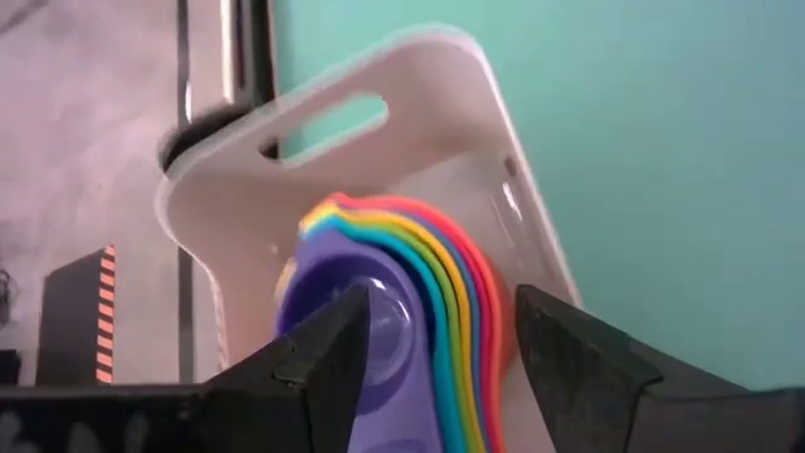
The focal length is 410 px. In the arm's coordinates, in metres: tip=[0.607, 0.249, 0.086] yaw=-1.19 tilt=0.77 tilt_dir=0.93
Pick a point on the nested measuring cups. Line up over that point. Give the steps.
Nested measuring cups: at (433, 272)
Where the gripper would land: (443, 302)
Error right in the picture ~ 0.002 m
Error up in the picture ~ 0.007 m
Picture right, in the arm's axes = (cos(yaw), sin(yaw)) = (cos(-1.19), sin(-1.19)) = (0.372, -0.928)
Picture up, in the arm's axes = (-sin(yaw), cos(yaw)) = (0.928, 0.372)
Move = error right * picture right + error up * picture up = 0.002 * (0.372, -0.928) + 0.007 * (0.928, 0.372) = (0.007, 0.001) m
New position = tip + move = (0.607, 0.249) + (0.007, 0.001) = (0.614, 0.250) m
Length of the move = sqrt(0.007**2 + 0.001**2) = 0.007 m
Already lined up (within 0.02 m)? 0.007 < 0.02, so yes
